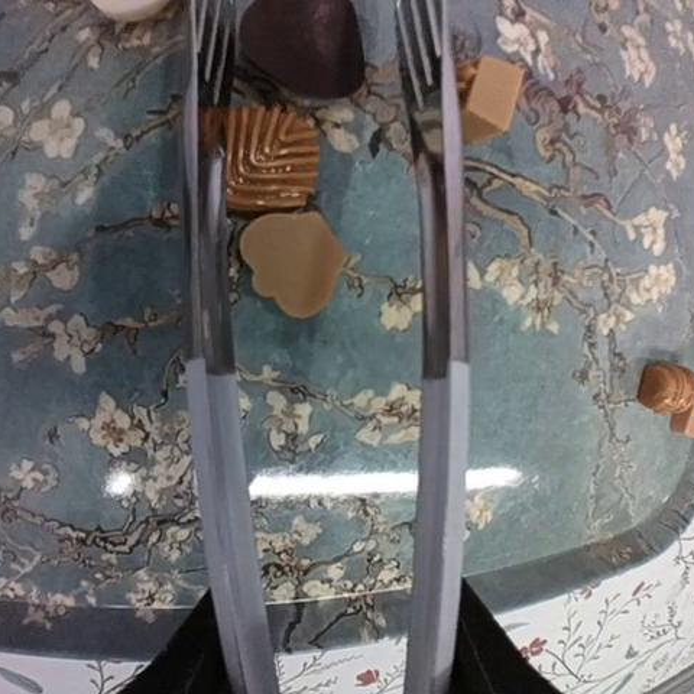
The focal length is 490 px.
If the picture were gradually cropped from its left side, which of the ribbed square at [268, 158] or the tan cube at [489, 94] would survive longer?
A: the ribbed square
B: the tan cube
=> B
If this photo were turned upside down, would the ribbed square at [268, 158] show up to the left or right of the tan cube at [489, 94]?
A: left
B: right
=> B
